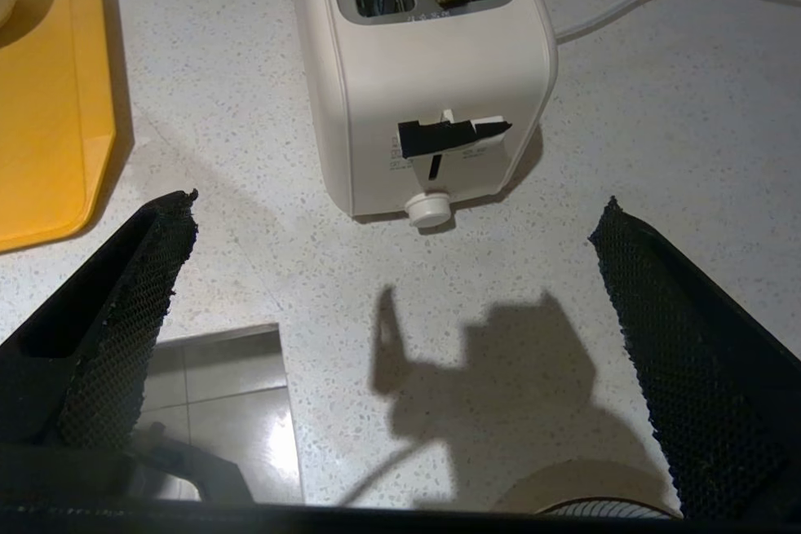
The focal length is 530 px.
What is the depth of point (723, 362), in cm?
8.1
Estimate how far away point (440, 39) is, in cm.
26.3
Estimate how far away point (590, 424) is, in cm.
37.0
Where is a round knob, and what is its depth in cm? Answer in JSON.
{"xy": [428, 209], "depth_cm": 35.6}
